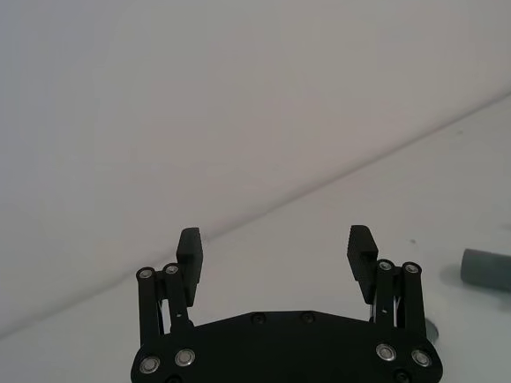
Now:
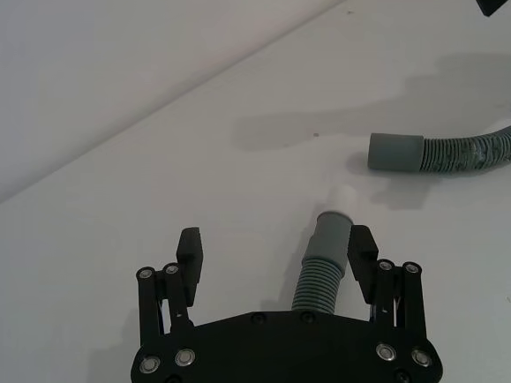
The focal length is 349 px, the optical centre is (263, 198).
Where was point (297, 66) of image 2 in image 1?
[404, 179]
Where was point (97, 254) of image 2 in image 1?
hidden
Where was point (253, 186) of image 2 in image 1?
[349, 283]
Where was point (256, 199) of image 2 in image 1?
[350, 294]
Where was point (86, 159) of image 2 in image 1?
[219, 242]
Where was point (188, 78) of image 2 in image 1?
[306, 183]
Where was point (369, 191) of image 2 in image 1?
[461, 303]
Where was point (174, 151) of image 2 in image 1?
[287, 244]
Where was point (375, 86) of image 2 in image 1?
[480, 202]
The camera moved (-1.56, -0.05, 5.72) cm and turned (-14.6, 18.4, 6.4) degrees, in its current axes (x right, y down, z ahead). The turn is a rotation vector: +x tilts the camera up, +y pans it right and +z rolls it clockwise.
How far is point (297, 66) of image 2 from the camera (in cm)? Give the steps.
In image 1: (404, 179)
Lens distortion: small
Without the rotation = (404, 179) rotated by (14.6, -18.4, -6.4) degrees = (281, 81)
Shift in x = 281 - 297 = -16 px
Pixels from centre = 281 - 263 = 18 px
Depth = (focal length × move right - pixels from centre × move ahead) / shift = (349 × (-1.56) - 18 × 5.72) / (-16) = (-544.44 - 102.96) / (-16) = -647.4 / (-16) = 40.5 cm
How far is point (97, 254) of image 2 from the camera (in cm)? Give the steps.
In image 1: hidden, so can't triangulate
Depth ≈ 24.0 cm
